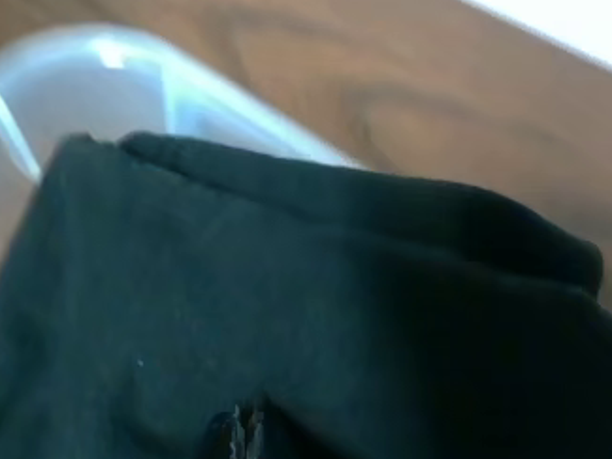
Q: Report the depth value at the spot at column 70, row 117. Report lengths in inches. Leave out the unit.
A: 11.0
Q: How far away does the spot at column 511, row 177 sit from the point where this was shot (inches)? Leave out the unit.
A: 11.0
Q: How far is the spot at column 516, row 87 from where the picture was taken (inches)? Leave out the unit.
A: 12.2
Q: Please tell me the depth of the spot at column 226, row 74 as seen from the camera. Report lengths in inches. Leave out the unit.
A: 11.8
Q: What's the length of the vector from the spot at column 511, row 177 to the spot at column 70, row 117 (inches)? Leave out the unit.
A: 8.0
Q: Give me the depth of the spot at column 159, row 96. Report lengths in inches. Leave out the unit.
A: 11.6
Q: Please report the distance between the lens and the spot at column 528, row 110. Report lengths in inches. Leave out the unit.
A: 11.9
Q: How far is the spot at column 432, row 142 located from the spot at column 528, row 110 (inches)? Leave out the unit.
A: 2.1
